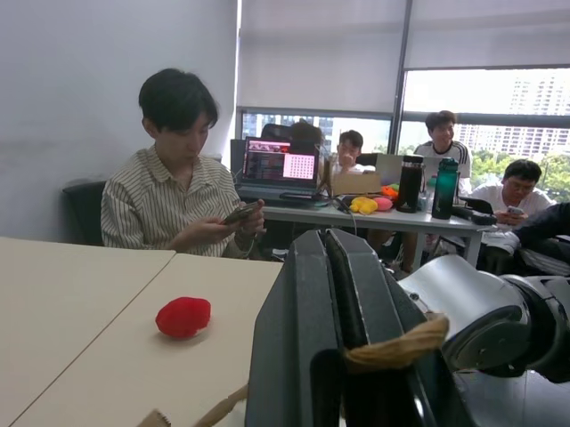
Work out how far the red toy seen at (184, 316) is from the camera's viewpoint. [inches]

~18.3in

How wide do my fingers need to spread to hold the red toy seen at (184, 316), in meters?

~0.070m

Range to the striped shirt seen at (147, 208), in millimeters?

~972mm

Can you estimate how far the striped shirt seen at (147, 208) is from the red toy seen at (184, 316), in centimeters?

~58.5cm

